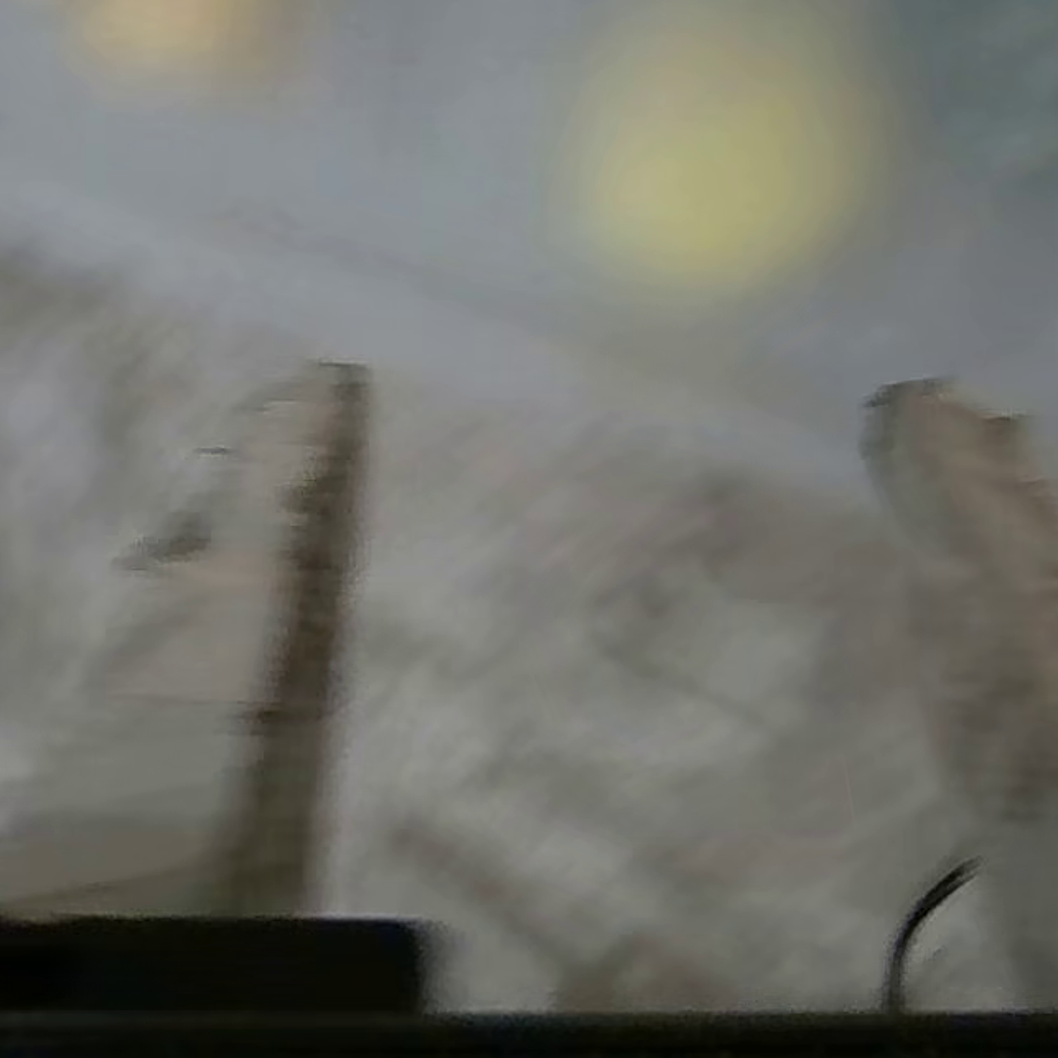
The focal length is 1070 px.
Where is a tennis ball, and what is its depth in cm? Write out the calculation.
Pixel: (716, 145)
Edge pixels: (579, 110), (875, 169)
Apparent size = sqrt((875 - 579)**2 + (169 - 110)**2) = 302 px
Actual size ~ 7.3 cm
Depth = focal length * actual size / apparent size = 1070 * 7.3 / 302 = 25.9 cm
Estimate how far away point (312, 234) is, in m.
0.302
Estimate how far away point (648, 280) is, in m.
0.283
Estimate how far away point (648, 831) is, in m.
0.402
